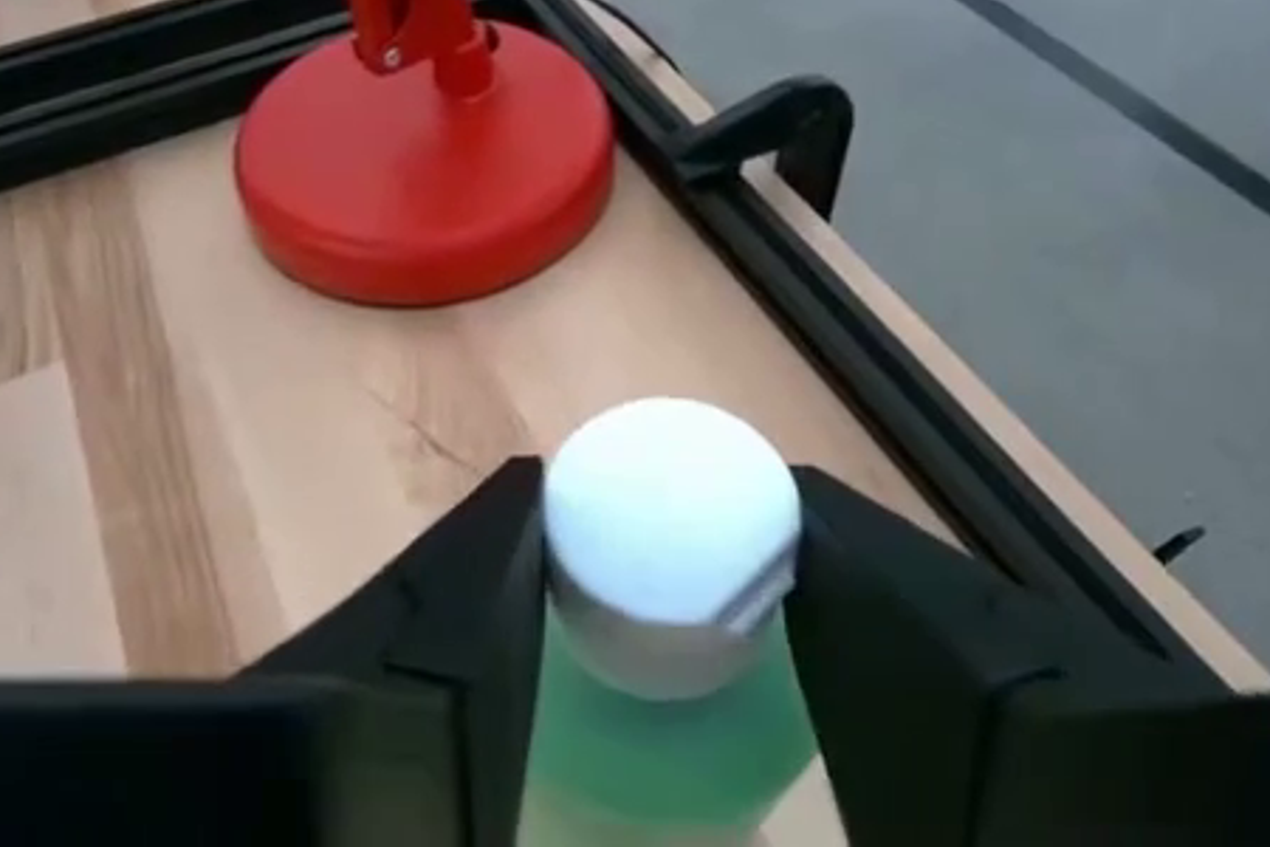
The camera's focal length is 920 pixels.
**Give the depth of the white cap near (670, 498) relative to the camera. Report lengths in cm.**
It's roughly 9.4 centimetres from the lens.

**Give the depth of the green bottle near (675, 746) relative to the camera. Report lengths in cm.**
It's roughly 10.4 centimetres from the lens.

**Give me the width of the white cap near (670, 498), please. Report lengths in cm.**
Just about 2.5 centimetres.

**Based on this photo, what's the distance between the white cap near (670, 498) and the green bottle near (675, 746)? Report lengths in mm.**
They're about 32 millimetres apart.

